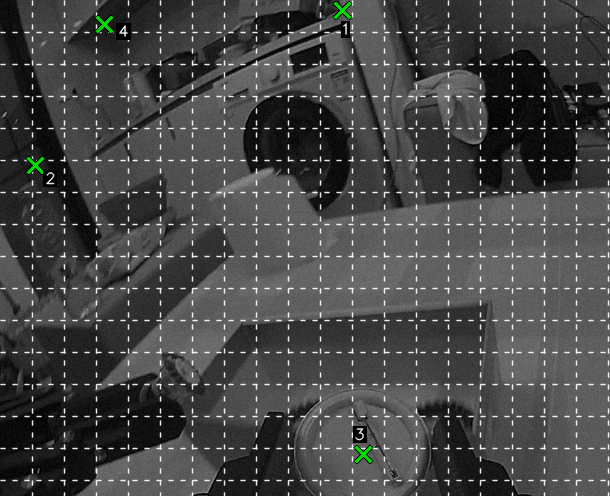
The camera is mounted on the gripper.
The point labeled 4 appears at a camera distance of 2.2 m.
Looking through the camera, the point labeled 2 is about 2.0 m away.
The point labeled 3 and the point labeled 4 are 2.9 m apart.
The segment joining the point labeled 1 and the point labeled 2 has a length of 1.8 m.
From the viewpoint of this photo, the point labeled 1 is 1.3 m away.
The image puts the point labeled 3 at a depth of 0.1 m.
